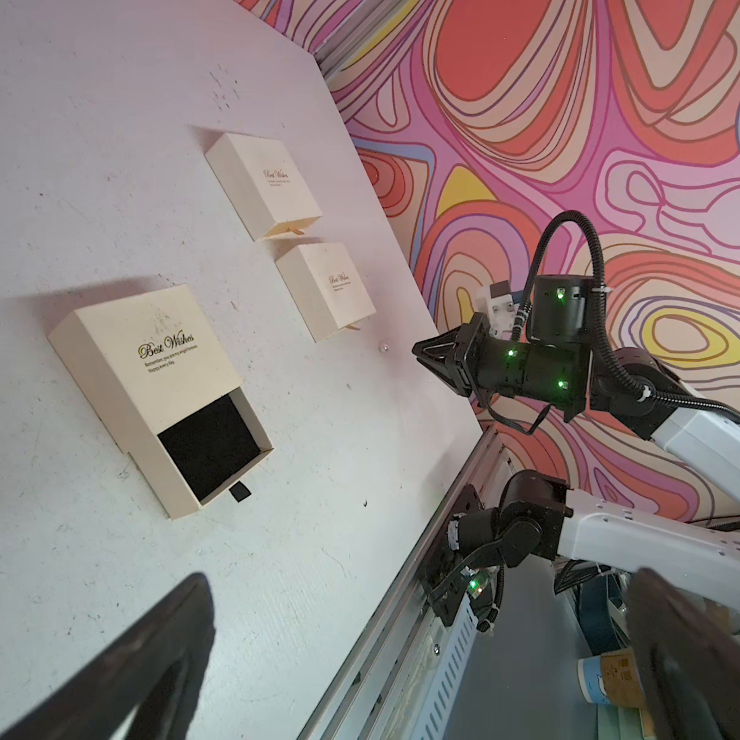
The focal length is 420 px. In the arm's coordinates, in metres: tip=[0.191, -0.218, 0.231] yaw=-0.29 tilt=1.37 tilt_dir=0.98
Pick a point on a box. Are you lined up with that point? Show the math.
Box: at (138, 348)
Where the gripper would land if lowered straight down: (20, 683)
Error right in the picture ≈ -0.034 m, after correcting for the viewing angle (in raw pixels, the point is right of the landing spot)
Error up in the picture ≈ 0.152 m
Picture right, in the arm's axes = (cos(yaw), sin(yaw)) = (cos(-0.29), sin(-0.29)) = (0.958, -0.286)
Picture up, in the arm's axes = (-sin(yaw), cos(yaw)) = (0.286, 0.958)
Move = error right × picture right + error up × picture up = -0.034 × (0.958, -0.286) + 0.152 × (0.286, 0.958) = (0.011, 0.155) m
Goal = tip + move = (0.191, -0.218) + (0.011, 0.155) = (0.202, -0.063) m
Distance to move = √(0.011² + 0.155²) = 0.155 m
Lined up (within 0.02 m)? 0.155 ≥ 0.02, so no
